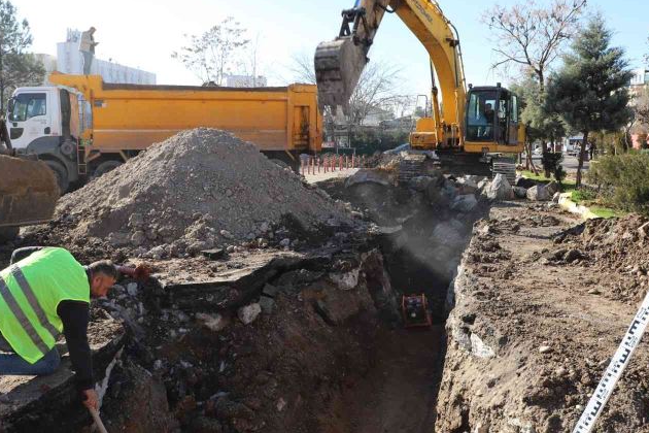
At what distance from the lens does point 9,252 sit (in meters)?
7.73

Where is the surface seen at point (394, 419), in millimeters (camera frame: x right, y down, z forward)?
(662, 1927, 5838)

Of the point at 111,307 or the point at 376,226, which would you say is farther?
the point at 376,226

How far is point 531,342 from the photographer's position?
14.1ft

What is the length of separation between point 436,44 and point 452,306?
714 cm

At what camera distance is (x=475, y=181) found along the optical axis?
14.4 meters

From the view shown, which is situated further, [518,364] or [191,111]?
[191,111]

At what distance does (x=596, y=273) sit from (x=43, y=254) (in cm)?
503

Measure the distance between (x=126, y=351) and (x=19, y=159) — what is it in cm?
396

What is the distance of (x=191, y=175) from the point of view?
8.67 metres

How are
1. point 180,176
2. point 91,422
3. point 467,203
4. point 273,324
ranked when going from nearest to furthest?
point 91,422 < point 273,324 < point 180,176 < point 467,203

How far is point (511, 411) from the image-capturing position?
3800mm

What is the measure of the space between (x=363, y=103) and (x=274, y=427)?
117 feet

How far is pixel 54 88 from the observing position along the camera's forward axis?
14.1 m

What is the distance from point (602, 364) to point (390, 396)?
9.47ft

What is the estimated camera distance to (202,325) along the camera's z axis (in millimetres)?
5478

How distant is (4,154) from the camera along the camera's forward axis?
805 centimetres

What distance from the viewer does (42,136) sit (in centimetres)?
1424

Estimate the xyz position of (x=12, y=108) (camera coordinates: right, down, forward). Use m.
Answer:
(-7.48, -2.59, 14.37)

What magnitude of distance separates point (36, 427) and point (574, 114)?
17193mm

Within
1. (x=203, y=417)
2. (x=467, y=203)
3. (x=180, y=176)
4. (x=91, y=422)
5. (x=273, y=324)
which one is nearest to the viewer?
(x=91, y=422)

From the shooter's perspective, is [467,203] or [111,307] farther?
[467,203]

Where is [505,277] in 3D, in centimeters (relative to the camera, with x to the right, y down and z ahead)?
(184, 62, 622)
